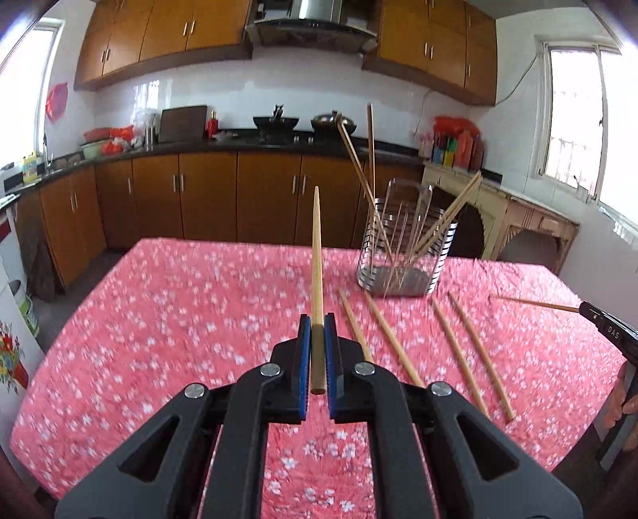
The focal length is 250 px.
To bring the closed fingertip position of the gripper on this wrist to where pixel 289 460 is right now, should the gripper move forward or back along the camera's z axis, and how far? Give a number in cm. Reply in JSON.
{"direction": "forward", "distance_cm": 2.1}

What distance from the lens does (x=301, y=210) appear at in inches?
58.79

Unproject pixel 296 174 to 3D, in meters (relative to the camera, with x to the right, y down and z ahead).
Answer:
(-0.127, -0.494, 1.374)

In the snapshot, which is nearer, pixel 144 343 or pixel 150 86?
pixel 144 343

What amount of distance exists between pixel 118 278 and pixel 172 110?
6.112ft

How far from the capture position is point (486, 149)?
63.27 inches

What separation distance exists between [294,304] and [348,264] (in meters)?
0.156

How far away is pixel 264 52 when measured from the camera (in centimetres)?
137.7

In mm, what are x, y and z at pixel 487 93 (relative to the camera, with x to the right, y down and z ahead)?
(1394, -1367, 1313)

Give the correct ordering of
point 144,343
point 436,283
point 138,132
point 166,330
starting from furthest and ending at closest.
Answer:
point 138,132 > point 436,283 > point 166,330 > point 144,343

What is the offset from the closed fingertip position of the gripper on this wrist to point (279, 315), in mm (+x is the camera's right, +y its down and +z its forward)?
(-50, 37, 181)

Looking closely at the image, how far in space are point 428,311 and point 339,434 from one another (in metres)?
0.243

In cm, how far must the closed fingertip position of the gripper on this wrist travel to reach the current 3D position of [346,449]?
13.5

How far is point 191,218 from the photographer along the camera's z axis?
141.8 centimetres

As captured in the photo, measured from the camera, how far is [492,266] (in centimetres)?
53.9

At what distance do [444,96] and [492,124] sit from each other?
1.646 ft

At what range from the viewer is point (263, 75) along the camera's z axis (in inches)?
58.03

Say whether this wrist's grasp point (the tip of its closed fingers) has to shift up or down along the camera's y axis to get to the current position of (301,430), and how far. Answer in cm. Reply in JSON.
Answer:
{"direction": "down", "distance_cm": 11.6}

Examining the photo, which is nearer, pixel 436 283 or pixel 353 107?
pixel 436 283

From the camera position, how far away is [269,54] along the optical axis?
4.552 ft

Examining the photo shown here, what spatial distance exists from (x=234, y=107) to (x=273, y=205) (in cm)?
94.3

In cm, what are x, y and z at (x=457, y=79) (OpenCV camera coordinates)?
(105.8, -137.0, 126.6)

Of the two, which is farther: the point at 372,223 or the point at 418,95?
the point at 418,95

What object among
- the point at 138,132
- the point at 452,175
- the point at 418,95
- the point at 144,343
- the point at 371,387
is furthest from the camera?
the point at 418,95

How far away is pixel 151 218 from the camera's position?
136.9 cm

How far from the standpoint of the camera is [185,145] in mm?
1233

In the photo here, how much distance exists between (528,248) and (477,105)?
4.504 ft
